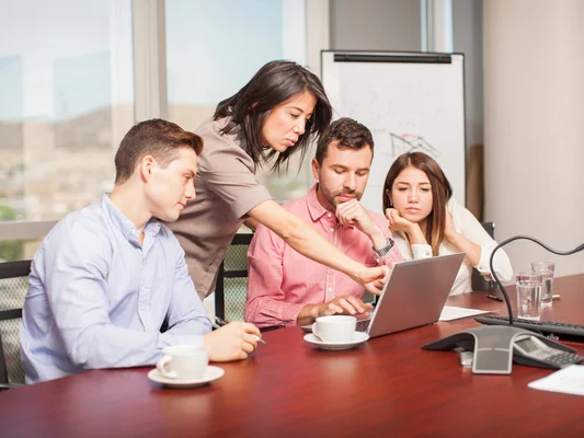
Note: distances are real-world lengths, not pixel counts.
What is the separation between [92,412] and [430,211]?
1.97m

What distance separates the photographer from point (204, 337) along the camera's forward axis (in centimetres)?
160

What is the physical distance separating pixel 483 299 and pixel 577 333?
681 mm

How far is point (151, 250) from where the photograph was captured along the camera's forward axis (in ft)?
6.23

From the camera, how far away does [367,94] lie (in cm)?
431

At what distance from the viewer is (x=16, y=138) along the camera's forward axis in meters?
3.38

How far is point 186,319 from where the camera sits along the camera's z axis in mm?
1933

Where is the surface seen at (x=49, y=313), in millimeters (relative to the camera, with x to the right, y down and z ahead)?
(-523, 205, 1740)

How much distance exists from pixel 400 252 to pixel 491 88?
2246mm

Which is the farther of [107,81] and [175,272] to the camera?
[107,81]

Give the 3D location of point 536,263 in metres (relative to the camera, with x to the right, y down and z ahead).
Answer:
(0.70, 0.13, 2.34)

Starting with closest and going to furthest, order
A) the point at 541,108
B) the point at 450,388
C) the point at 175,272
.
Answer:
1. the point at 450,388
2. the point at 175,272
3. the point at 541,108

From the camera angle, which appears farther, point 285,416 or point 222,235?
point 222,235

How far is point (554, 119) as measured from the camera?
14.0 ft

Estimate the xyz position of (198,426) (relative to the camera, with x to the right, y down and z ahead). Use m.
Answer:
(-0.13, 0.30, 1.16)

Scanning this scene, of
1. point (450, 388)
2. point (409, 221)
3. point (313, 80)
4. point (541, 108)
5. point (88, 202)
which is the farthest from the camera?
point (541, 108)

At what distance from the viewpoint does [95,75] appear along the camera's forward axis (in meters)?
3.66

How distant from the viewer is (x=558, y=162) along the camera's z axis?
4.28 metres

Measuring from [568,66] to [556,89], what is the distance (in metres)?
0.13

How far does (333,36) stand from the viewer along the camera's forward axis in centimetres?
461

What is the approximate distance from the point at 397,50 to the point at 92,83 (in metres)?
1.79

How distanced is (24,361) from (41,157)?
74.2 inches

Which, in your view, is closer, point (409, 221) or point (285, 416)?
point (285, 416)
